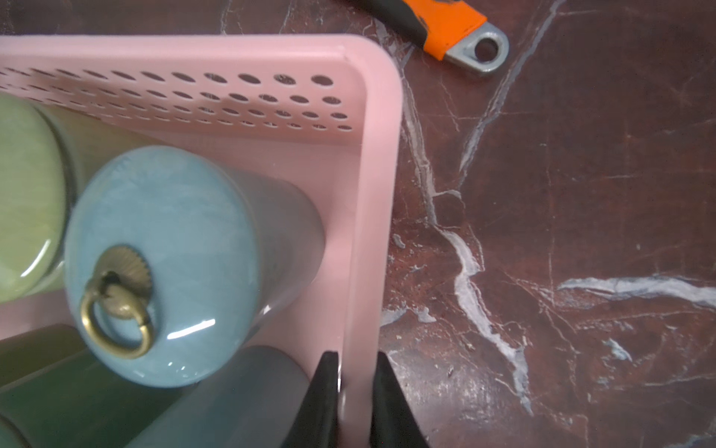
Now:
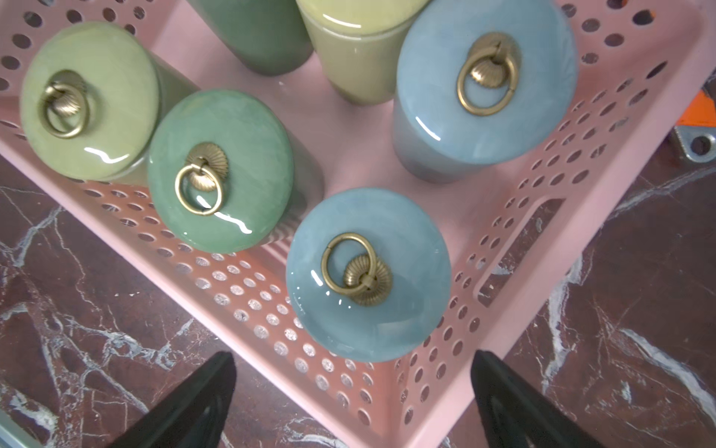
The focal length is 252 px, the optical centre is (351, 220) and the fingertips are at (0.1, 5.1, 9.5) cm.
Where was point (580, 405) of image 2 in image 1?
[580, 400]
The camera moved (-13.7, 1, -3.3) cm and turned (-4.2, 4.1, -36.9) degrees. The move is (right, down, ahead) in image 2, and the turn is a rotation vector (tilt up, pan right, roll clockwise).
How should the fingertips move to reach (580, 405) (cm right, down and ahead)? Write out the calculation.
Match in image 1: (580, 400)
Lens distortion: small
Corrected for the turn = (580, 400) rotated by (4.2, -4.1, 36.9) degrees = (408, 452)
Disparity in x = 408 - 580 = -172 px
Pixels from centre = 408 - 351 = 57 px
Depth = (focal length · move right - pixels from centre · move ahead) / disparity = (252 · (-13.7) - 57 · (-3.3)) / (-172) = (-3452.4 - (-188.1)) / (-172) = -3264.3 / (-172) = 19.0 cm
Right of the camera ≈ 17.3 cm
Down from the camera ≈ 13.1 cm
From the fingertips = (right, down, depth) - fingertips = (17.3, 13.1, 19.0) - (0.1, 5.1, 9.5) = (17.2, 8.0, 9.5) cm
Between the fingers? no
